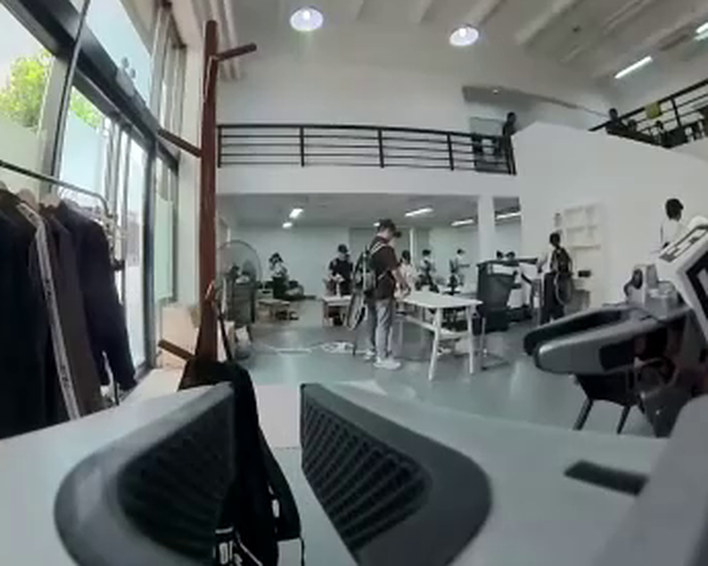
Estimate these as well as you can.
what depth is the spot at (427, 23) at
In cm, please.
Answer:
526
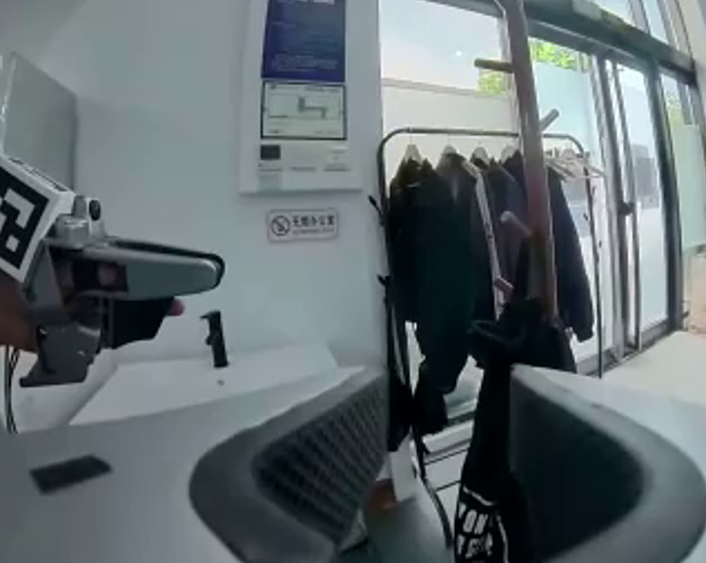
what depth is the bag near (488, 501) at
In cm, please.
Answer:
43
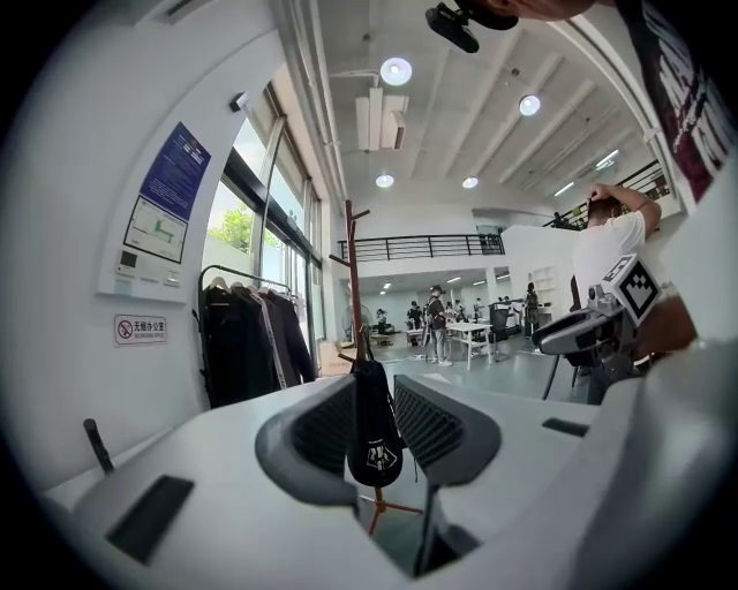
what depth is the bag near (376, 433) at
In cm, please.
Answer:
48
